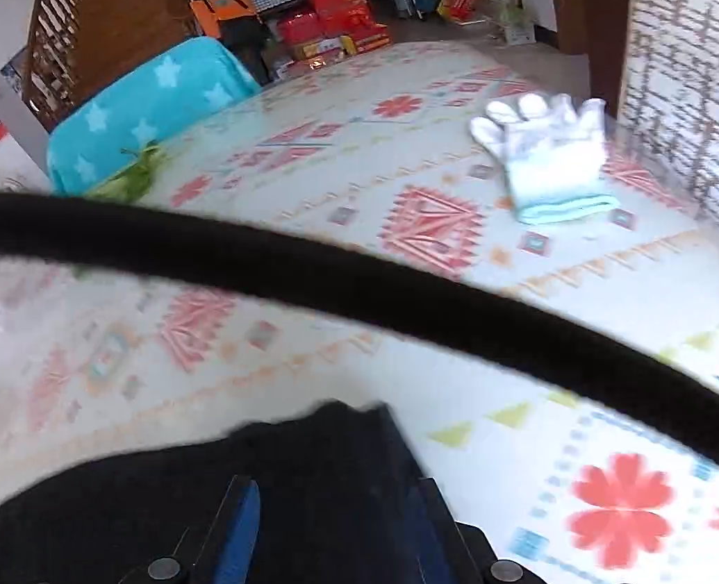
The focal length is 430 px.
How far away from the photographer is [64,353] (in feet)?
1.168

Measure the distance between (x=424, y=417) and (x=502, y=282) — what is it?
9.7 cm

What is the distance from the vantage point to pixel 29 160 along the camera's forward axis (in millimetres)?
2016

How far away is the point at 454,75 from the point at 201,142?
0.353 metres

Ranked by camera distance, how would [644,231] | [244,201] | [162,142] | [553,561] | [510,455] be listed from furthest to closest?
[162,142], [244,201], [644,231], [510,455], [553,561]

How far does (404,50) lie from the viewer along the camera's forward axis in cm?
57.1

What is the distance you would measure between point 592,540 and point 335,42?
2.705 metres

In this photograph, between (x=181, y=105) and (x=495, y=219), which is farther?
(x=181, y=105)

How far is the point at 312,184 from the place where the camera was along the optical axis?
381 mm

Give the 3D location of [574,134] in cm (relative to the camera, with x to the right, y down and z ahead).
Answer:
(17.8, -13.9, 30.9)

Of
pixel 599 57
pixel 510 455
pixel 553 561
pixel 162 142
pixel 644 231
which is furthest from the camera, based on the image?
pixel 599 57

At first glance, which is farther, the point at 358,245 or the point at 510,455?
the point at 358,245

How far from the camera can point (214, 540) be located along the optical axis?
0.071 metres

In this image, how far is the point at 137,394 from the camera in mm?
282

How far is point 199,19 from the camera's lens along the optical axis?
6.520 ft

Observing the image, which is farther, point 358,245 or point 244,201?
point 244,201

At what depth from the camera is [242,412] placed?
243mm

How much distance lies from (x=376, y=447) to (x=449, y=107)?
0.361 m

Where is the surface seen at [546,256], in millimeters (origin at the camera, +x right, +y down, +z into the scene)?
(118, -26, 253)

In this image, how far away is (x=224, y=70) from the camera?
2.177ft

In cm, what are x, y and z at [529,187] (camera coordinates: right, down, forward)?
(12.6, -8.2, 29.6)

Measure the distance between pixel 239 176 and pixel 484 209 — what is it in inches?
10.63

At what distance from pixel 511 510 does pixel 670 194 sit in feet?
0.863
